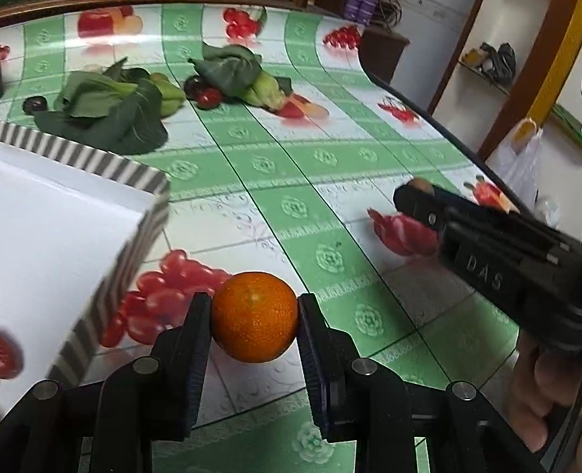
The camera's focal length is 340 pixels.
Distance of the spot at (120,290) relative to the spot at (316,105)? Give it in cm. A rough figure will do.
They're about 34cm apart.
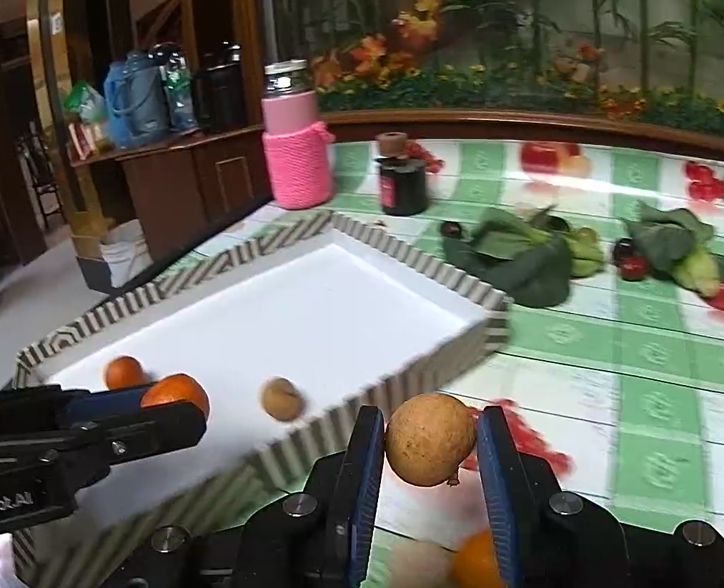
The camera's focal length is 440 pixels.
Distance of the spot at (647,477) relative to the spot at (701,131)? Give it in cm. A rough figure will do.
They're about 122cm apart.
